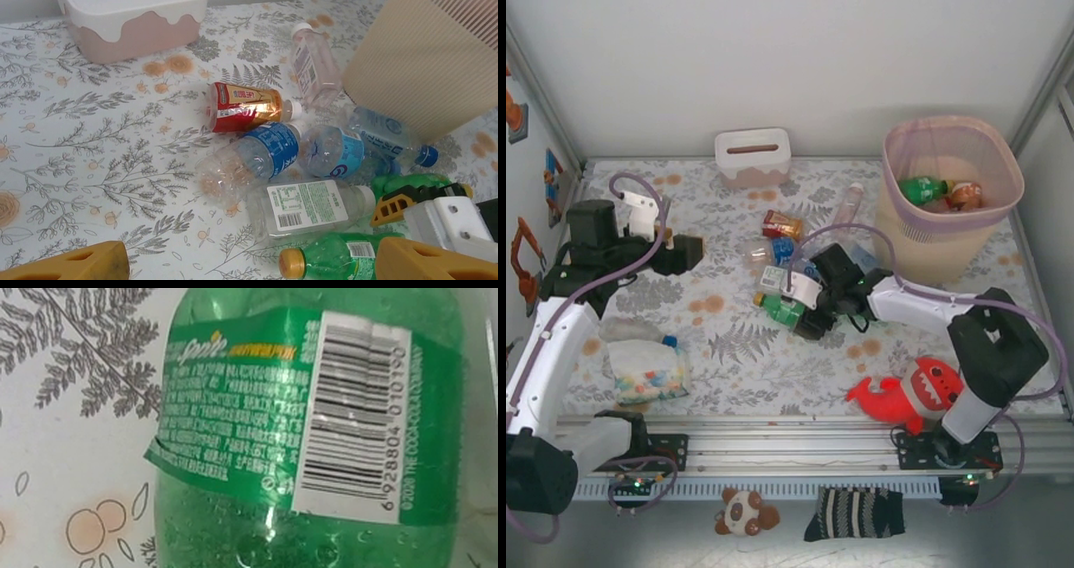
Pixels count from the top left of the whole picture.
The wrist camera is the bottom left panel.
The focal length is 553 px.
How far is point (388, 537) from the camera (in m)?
0.086
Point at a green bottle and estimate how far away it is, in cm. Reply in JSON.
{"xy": [308, 505], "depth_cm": 8.3}
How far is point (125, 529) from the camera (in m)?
0.141
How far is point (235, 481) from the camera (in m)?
0.086
